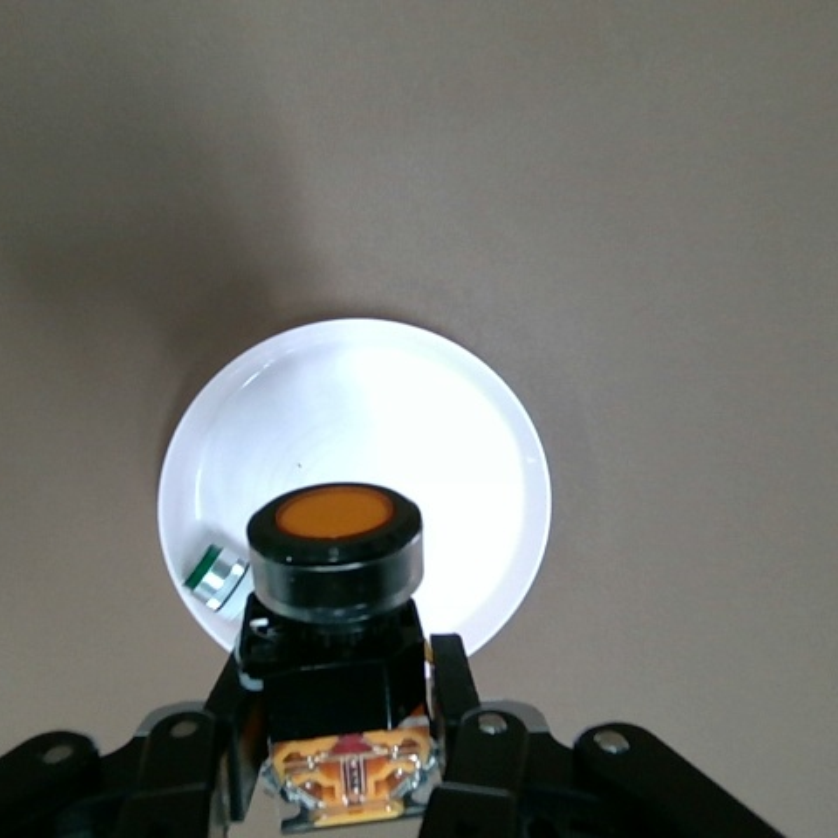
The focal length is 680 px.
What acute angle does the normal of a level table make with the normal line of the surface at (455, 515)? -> ~3°
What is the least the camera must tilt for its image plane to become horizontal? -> ~13°
